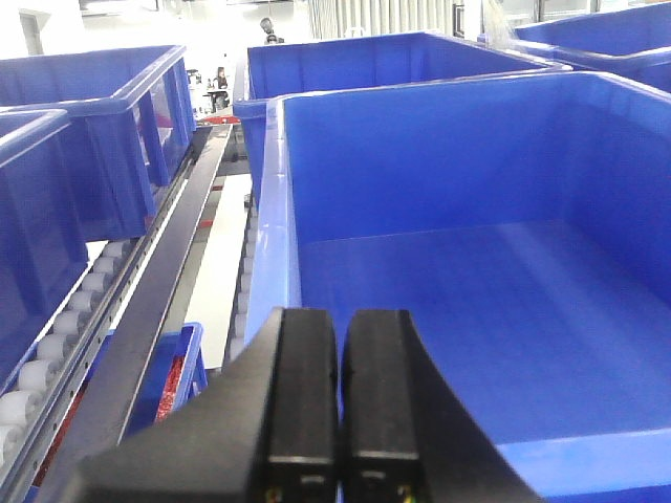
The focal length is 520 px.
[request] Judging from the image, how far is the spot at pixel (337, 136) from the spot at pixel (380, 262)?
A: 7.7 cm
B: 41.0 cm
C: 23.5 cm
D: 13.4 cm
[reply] D
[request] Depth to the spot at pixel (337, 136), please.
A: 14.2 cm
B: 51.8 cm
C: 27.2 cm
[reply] B
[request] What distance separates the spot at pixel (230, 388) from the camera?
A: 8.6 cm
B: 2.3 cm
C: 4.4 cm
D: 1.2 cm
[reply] A
